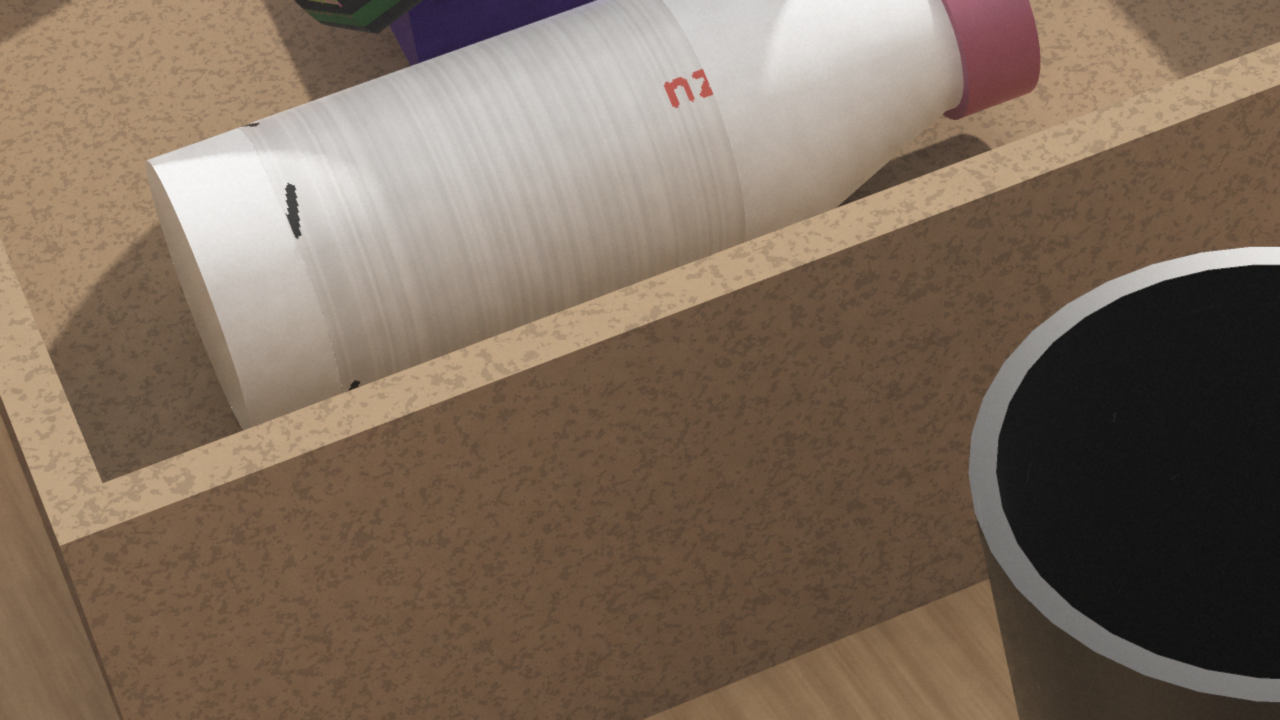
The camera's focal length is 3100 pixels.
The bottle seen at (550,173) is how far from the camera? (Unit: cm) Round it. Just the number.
47

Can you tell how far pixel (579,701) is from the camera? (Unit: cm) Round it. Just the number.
44

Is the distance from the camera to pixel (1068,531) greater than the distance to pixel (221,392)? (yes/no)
no

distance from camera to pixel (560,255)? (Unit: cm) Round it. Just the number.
48

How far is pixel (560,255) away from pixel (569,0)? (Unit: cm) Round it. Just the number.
9

